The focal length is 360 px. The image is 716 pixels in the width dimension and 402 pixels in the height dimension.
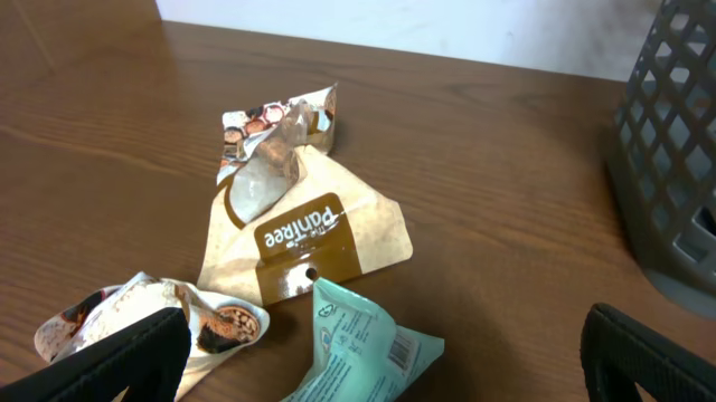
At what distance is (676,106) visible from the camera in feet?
0.805

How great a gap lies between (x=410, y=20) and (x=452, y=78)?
0.380 ft

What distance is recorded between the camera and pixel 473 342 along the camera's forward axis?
0.232m

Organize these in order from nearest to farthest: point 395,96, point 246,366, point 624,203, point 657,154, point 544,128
point 246,366 → point 657,154 → point 624,203 → point 544,128 → point 395,96

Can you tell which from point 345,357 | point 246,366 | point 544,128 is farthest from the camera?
point 544,128

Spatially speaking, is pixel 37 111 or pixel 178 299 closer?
pixel 178 299

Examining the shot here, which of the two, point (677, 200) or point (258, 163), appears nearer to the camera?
point (677, 200)

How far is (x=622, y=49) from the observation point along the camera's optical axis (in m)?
0.477

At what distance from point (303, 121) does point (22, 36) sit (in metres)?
0.425

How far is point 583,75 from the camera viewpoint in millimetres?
512

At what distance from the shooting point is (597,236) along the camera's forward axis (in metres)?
0.298

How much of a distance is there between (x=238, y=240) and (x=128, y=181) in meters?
0.147

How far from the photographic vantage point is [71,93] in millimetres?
453

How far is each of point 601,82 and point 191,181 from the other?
539mm

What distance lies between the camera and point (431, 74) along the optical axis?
0.506 metres

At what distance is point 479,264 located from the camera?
0.276 m

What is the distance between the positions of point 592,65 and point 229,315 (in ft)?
1.827

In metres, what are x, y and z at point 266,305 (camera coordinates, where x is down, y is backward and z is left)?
(0.071, -0.249, 0.064)

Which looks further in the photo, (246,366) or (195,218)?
(195,218)

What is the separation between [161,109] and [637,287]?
1.637 feet

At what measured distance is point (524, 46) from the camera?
511 millimetres

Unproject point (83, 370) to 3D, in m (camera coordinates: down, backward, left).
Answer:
(0.028, -0.060, 0.046)

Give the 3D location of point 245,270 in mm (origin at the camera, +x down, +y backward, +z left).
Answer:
(48, -251, 79)
